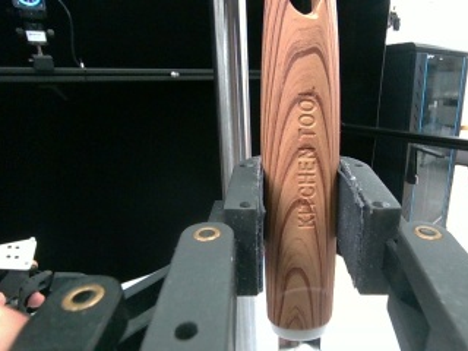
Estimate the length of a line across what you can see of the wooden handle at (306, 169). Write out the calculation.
Physical span ≈ 2.2 cm
Edge pixels: (263, 169), (337, 169)
Span in pixels = 337 − 263 = 74 px
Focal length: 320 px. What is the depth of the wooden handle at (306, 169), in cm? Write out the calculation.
Depth = focal length × physical span ÷ span in pixels = 320 × 2.2 ÷ 74 = 9.5 cm
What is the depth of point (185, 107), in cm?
119.5
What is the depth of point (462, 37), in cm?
414.3
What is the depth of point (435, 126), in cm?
158.8
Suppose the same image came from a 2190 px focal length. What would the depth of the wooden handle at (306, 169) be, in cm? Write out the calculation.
Depth = focal length × physical span ÷ span in pixels = 2190 × 2.2 ÷ 74 = 65.1 cm
